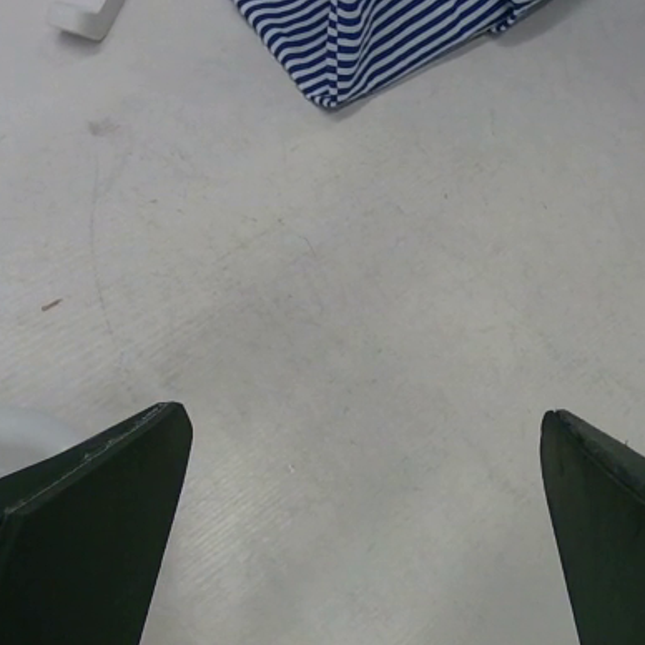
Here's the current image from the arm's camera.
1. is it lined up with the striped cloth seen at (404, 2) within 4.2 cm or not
no
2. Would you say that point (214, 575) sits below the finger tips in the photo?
yes
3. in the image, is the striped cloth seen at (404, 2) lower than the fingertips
no
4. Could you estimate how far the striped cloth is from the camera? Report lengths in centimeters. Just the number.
43.8
